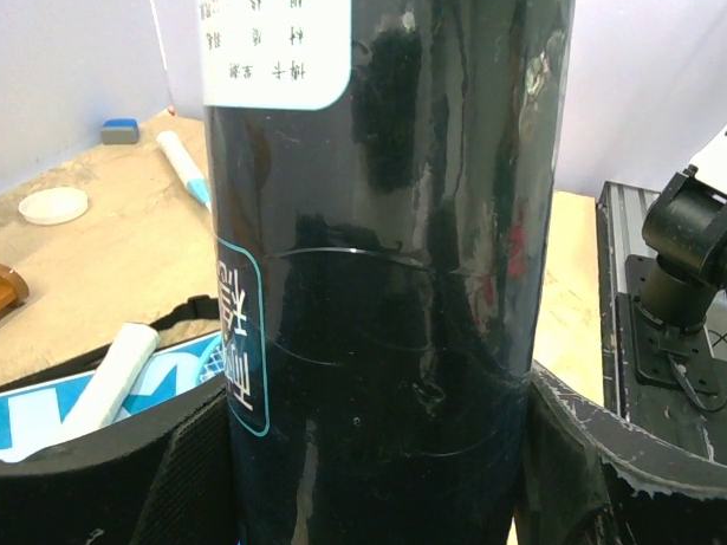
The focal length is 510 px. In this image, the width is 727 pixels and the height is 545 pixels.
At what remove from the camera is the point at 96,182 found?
679 mm

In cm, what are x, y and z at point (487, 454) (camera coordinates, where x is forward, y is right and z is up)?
(8.8, 2.2, -3.2)

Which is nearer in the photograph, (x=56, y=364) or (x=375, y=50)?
(x=375, y=50)

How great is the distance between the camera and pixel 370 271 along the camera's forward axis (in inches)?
2.90

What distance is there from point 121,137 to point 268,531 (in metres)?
0.784

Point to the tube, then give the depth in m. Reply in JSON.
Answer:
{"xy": [387, 226], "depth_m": 0.072}

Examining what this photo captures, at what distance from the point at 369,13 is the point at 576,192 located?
2.469 ft

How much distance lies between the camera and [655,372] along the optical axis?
420 mm

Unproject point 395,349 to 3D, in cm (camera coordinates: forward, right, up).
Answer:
(7.7, 0.5, -1.2)

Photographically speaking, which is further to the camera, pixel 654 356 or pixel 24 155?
pixel 24 155

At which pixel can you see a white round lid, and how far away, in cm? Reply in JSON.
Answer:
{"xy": [53, 206], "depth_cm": 62.2}

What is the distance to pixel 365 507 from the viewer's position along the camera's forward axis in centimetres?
8.5

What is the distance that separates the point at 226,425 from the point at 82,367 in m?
0.369

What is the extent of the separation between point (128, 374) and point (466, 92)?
38.9 cm

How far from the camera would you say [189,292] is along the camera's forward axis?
20.13 inches

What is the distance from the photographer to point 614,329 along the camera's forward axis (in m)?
0.480

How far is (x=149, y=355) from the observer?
1.374ft

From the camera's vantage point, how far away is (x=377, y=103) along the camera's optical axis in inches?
2.64
